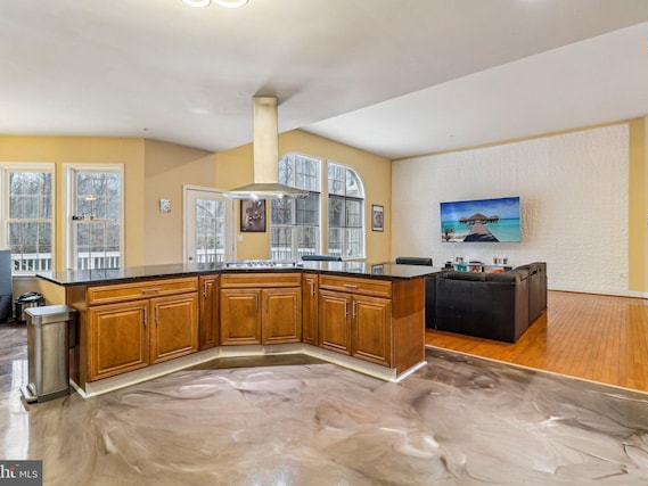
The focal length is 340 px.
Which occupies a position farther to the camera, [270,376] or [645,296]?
[645,296]

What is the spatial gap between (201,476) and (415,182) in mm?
8758

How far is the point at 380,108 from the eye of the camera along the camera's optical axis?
5.84 m

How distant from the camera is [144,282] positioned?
2.90m

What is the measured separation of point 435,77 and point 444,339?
9.39 feet

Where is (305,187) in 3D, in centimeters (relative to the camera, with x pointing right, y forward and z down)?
(-39, 752, -122)

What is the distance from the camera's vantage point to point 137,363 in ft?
9.44

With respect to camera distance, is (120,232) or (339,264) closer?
(339,264)

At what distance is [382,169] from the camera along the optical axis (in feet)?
31.3

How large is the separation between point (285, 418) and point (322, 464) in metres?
0.54

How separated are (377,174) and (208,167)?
4852 millimetres

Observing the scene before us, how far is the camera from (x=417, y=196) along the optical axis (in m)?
9.40

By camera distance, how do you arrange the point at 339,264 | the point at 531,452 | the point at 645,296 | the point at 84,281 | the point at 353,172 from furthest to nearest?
the point at 353,172 → the point at 645,296 → the point at 339,264 → the point at 84,281 → the point at 531,452

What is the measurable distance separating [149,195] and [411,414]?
4869mm

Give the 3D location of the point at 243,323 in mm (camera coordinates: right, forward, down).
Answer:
(-806, 3454, 807)

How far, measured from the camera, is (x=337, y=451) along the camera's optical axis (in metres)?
1.95

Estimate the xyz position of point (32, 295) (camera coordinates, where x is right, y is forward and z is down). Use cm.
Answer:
(-425, 508, 76)

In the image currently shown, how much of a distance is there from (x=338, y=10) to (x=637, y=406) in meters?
3.43

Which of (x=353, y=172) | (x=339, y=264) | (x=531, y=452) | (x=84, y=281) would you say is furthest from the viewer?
(x=353, y=172)

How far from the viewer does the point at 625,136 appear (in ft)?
21.3

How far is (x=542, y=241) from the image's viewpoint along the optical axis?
24.6 feet

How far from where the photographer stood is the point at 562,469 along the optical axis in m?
1.79

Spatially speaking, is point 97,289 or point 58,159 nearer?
point 97,289
